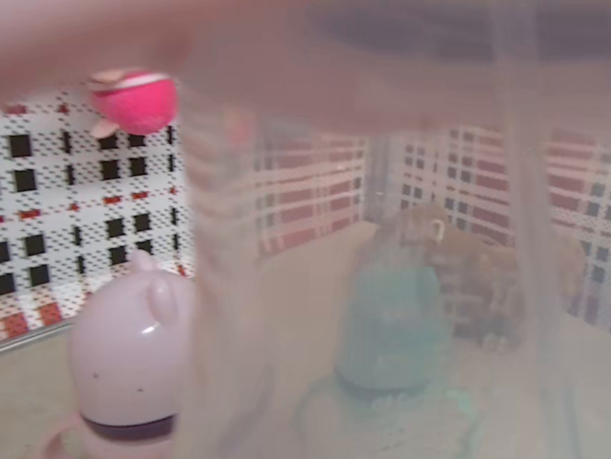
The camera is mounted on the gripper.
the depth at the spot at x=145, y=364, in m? 0.248
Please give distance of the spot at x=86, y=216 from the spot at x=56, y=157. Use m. 0.070
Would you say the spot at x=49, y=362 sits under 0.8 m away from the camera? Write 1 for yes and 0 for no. 1
